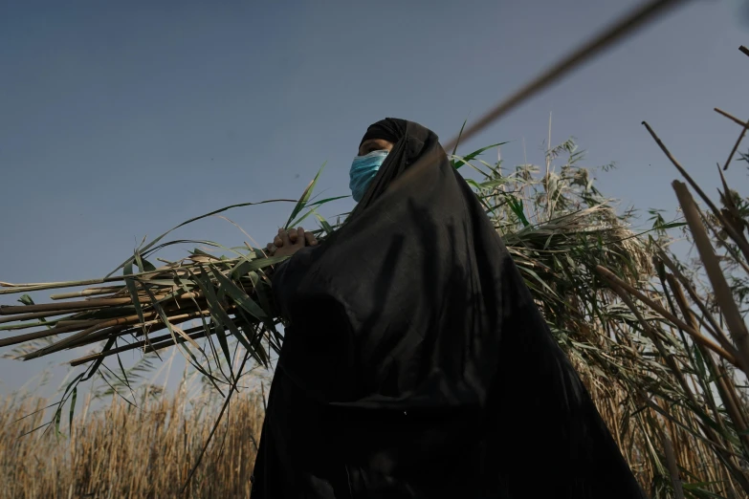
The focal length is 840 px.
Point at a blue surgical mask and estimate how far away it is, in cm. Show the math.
Location: (364, 172)
Opposite edges: (352, 194), (377, 151)
Size in pixels = √((377 − 352)² + (194 − 151)²) = 50 px
Physical size ≈ 13.0 cm
Distance from the camera = focal length × physical size ÷ size in pixels = 840 × 13.0 ÷ 50 = 218.4 cm
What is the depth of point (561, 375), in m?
1.683
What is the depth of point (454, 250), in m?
1.774
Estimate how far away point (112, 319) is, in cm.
198.9
